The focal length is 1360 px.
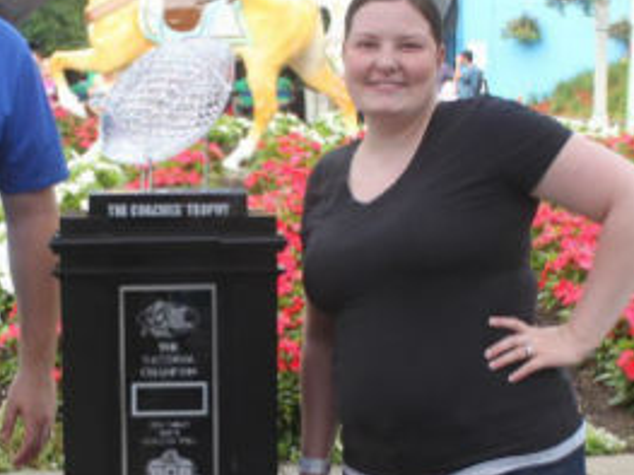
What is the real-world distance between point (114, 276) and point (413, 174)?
0.59 metres

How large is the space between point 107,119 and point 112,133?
36 millimetres

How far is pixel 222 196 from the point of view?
258cm

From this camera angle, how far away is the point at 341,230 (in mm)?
2468

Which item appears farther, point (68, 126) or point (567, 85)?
point (567, 85)

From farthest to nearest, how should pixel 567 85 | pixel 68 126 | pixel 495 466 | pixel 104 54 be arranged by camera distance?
pixel 567 85 → pixel 68 126 → pixel 104 54 → pixel 495 466

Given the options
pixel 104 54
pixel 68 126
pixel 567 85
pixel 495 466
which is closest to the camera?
pixel 495 466

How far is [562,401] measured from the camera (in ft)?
8.10

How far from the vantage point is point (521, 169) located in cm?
239

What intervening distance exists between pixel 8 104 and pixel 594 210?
1069mm

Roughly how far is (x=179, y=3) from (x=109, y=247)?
658cm

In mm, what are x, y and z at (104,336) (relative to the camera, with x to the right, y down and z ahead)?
(-402, 187, 2555)

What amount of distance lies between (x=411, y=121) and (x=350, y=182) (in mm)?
158

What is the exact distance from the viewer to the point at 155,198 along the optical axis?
2.57 meters

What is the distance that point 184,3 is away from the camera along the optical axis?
891cm

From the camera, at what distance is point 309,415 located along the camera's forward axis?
276 centimetres

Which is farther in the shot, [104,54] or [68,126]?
[68,126]

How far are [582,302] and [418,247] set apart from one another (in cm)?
32

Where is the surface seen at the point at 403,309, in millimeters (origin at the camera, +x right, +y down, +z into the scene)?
(151, 128, 2414)

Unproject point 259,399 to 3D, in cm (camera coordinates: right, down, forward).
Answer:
(-11, 31, 261)

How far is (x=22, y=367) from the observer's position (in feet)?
8.99

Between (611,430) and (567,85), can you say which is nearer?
(611,430)

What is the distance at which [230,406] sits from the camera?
2.60m
